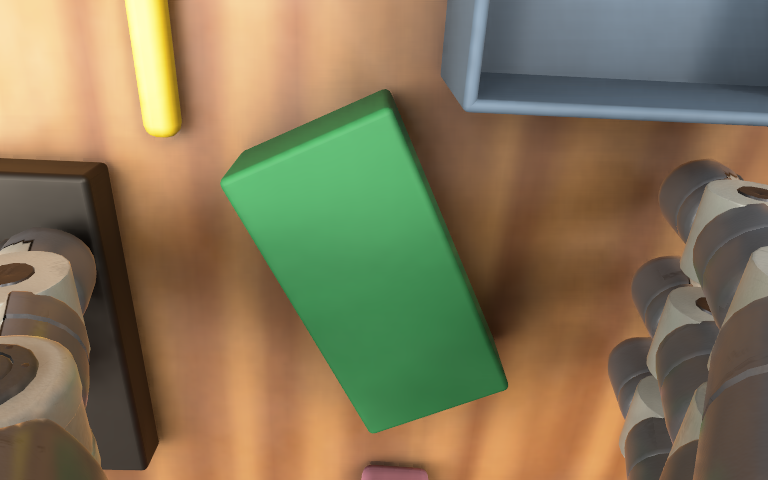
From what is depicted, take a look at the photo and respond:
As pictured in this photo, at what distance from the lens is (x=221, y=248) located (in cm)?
17.9

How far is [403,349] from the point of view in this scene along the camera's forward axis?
16.4cm

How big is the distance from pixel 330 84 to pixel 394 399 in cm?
10.1

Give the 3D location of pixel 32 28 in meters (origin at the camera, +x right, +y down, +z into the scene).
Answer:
(-0.098, -0.059, 0.148)

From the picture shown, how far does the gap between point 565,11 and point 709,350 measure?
0.301 feet

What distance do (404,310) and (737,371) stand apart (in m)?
0.10

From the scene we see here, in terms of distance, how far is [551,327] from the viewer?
0.20m

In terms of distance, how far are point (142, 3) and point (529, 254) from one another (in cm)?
13.8

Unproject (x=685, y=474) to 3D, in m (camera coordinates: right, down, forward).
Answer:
(0.051, 0.040, 0.090)

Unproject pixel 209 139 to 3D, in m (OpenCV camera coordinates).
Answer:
(-0.053, -0.031, 0.162)

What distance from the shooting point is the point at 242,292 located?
0.612 ft

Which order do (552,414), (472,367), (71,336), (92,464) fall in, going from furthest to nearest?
(552,414) → (472,367) → (71,336) → (92,464)

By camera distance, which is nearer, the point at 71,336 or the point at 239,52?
the point at 71,336

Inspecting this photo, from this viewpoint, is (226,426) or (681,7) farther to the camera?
(226,426)

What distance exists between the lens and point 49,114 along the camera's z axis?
15.8cm

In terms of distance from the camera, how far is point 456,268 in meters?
0.15

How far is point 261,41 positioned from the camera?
150 millimetres

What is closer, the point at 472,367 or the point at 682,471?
the point at 682,471

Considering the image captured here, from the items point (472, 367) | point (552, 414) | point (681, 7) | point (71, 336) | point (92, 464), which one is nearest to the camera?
point (92, 464)

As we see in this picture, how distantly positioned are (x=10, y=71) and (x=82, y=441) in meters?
0.11

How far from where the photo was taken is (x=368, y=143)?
135mm

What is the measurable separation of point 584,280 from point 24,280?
0.547 ft

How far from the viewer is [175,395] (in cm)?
20.7
